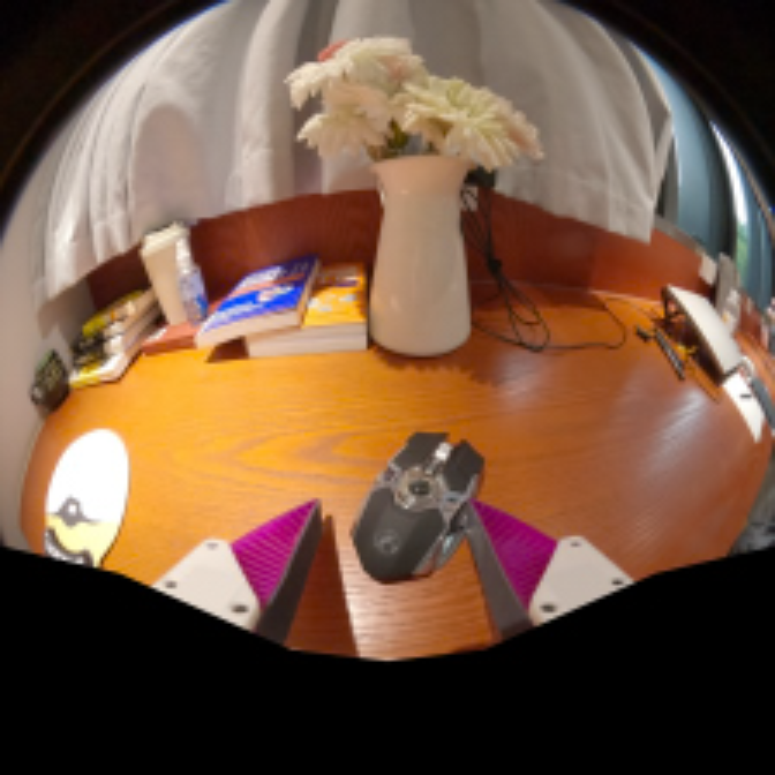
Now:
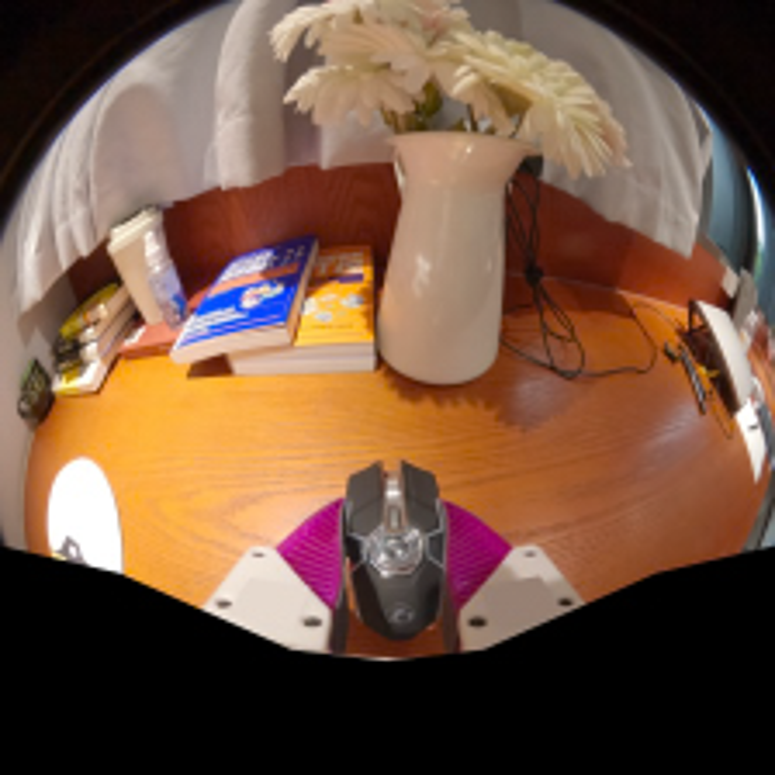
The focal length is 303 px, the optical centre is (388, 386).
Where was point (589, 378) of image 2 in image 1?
[557, 351]
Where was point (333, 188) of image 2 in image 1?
[332, 214]
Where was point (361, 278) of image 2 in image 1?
[356, 283]
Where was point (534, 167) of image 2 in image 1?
[484, 179]
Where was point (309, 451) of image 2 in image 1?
[312, 405]
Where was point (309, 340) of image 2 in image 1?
[314, 323]
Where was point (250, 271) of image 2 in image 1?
[263, 280]
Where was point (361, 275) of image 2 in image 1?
[356, 281]
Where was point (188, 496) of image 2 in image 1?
[202, 445]
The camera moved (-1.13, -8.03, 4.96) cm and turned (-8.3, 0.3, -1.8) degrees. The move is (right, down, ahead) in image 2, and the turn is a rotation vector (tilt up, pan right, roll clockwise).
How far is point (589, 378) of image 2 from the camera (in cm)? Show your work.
Same point in image 1: (557, 351)
Lens distortion: too large to triangulate
Depth ≈ 29.7 cm
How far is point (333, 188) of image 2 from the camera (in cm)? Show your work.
Same point in image 1: (332, 214)
Lens distortion: too large to triangulate
Depth ≈ 34.1 cm
